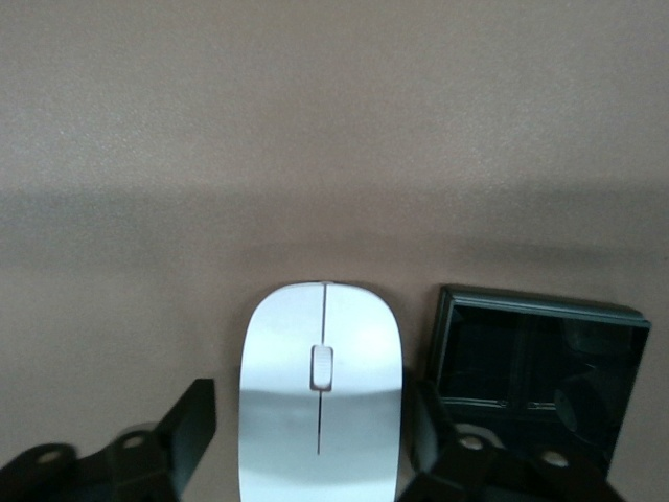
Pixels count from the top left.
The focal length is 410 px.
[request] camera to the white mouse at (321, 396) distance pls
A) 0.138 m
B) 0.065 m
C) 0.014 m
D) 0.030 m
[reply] A
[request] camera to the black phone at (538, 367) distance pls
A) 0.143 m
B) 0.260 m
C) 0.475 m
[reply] A
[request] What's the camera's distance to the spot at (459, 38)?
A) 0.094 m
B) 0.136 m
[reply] B
